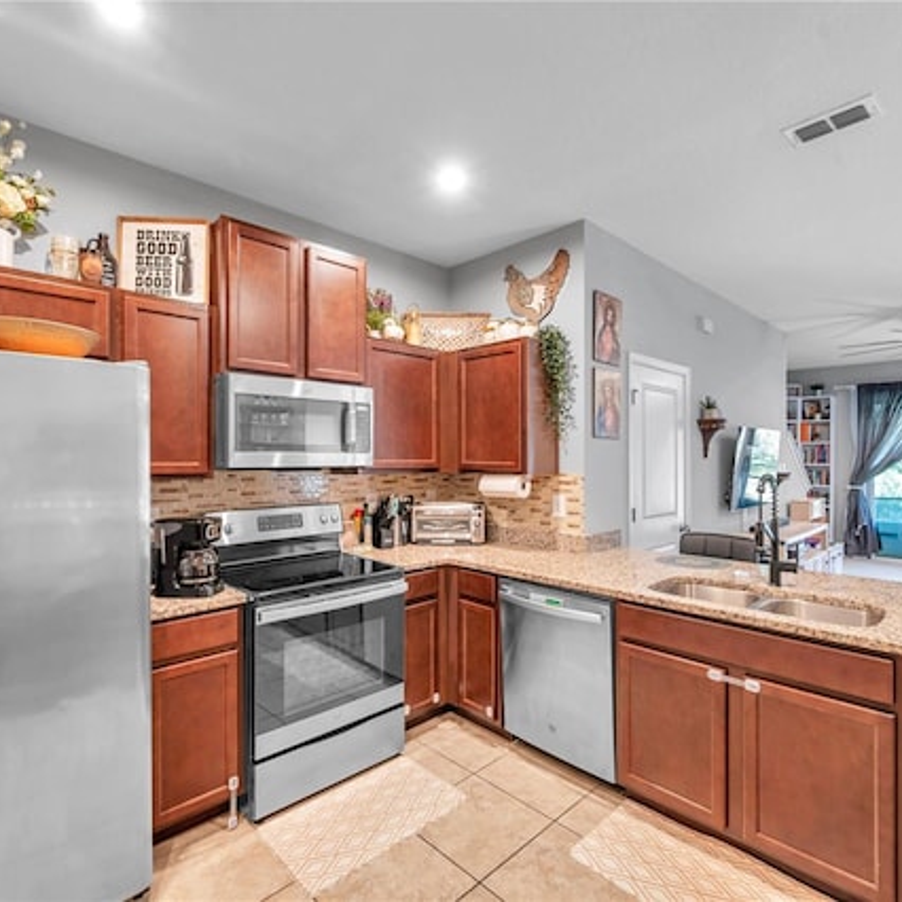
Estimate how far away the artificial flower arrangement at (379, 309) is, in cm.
339.2
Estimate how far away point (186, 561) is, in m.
2.23
